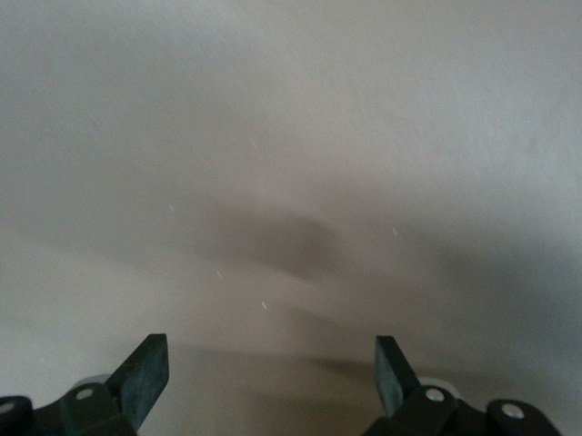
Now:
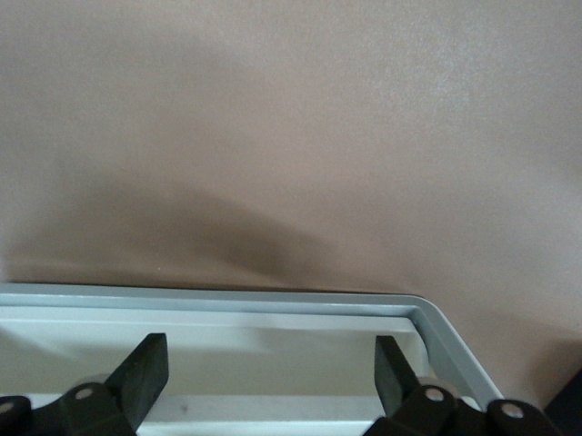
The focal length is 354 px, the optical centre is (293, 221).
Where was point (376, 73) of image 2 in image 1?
hidden
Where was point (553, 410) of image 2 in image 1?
out of view
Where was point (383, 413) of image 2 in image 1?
on the gripper
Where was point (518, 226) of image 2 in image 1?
out of view
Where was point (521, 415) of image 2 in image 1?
on the gripper
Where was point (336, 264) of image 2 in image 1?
out of view
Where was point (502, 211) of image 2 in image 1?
out of view
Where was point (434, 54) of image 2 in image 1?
hidden
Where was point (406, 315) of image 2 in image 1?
out of view
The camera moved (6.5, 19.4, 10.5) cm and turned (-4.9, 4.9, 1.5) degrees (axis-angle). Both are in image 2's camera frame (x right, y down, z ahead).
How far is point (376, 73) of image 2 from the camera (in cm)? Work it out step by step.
Match in image 1: hidden, so can't triangulate
Depth ≈ 17.1 cm
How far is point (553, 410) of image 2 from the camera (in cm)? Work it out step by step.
Match in image 1: out of view, so can't triangulate
Depth ≈ 26.4 cm
